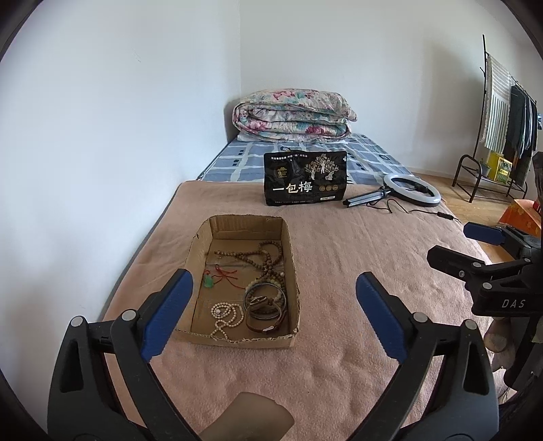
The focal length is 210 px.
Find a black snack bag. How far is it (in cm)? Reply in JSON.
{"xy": [306, 178], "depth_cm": 56.9}
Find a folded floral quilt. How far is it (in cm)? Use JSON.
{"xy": [292, 113], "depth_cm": 112.9}
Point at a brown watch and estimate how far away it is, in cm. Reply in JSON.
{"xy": [266, 325], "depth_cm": 29.1}
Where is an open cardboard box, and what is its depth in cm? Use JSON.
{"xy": [204, 238], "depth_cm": 41.2}
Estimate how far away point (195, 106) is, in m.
0.720
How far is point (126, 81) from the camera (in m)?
0.312
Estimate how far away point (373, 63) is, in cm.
124.9
